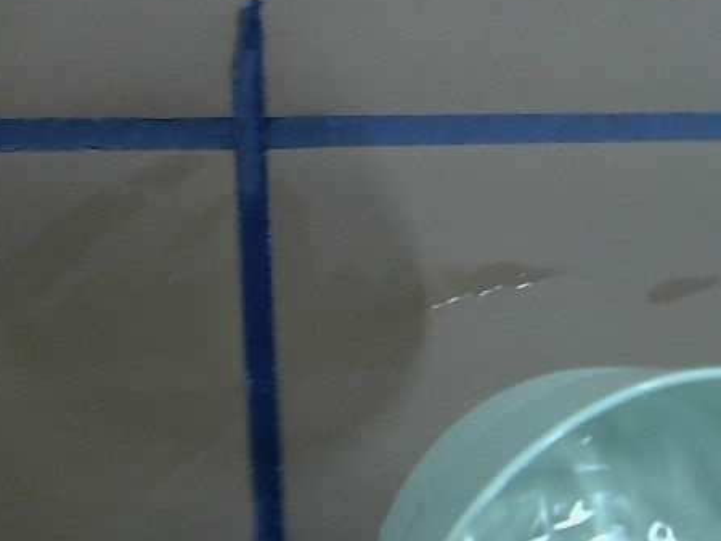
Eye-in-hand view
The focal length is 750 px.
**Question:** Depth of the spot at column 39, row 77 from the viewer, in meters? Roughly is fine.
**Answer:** 0.21 metres, roughly.

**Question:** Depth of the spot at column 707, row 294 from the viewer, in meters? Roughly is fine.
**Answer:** 0.27 metres, roughly.

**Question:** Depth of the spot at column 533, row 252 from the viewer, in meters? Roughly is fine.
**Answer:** 0.25 metres, roughly.

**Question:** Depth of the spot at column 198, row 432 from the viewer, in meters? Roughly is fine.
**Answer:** 0.23 metres, roughly.

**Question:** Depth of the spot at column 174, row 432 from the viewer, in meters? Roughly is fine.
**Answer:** 0.23 metres, roughly.

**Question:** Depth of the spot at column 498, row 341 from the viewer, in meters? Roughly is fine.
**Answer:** 0.25 metres, roughly.

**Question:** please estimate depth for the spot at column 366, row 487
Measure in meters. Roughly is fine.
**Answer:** 0.25 metres from the camera.

